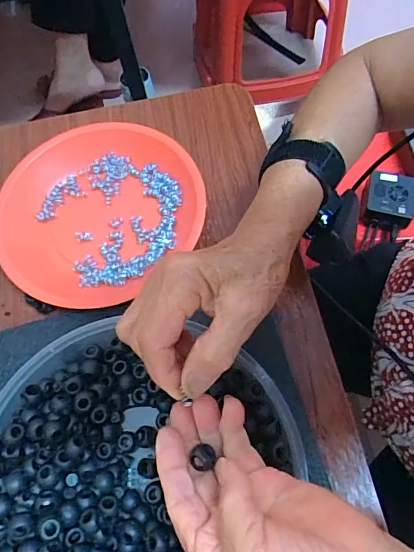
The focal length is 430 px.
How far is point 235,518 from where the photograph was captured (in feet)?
0.721

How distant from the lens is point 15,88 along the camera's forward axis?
1.171 metres

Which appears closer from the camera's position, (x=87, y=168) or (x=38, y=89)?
(x=87, y=168)

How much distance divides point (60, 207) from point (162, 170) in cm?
10.9

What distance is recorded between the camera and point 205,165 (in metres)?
0.448

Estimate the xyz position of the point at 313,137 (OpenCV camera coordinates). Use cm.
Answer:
(8.1, -10.5, 32.3)

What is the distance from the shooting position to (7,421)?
0.332 meters

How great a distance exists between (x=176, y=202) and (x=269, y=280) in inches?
7.60

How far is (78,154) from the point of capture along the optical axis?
0.446 meters

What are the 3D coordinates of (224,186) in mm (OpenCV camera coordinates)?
(18, -91, 438)

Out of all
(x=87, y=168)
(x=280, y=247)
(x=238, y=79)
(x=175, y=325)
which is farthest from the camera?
(x=238, y=79)

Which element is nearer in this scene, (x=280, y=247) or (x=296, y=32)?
(x=280, y=247)

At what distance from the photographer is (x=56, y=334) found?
379mm

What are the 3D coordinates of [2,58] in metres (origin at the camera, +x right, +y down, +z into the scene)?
(-0.520, -0.553, 1.102)

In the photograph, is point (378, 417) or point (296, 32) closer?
point (378, 417)

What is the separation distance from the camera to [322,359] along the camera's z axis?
37.4 centimetres

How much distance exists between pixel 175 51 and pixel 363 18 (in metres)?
0.724

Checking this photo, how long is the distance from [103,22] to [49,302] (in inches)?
23.90

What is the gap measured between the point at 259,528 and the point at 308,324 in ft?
0.653

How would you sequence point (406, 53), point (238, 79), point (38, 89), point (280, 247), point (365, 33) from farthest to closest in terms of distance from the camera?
point (365, 33)
point (38, 89)
point (238, 79)
point (406, 53)
point (280, 247)

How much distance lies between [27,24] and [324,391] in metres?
1.128

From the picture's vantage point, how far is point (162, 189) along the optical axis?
42.9cm

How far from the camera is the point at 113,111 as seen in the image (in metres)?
0.494
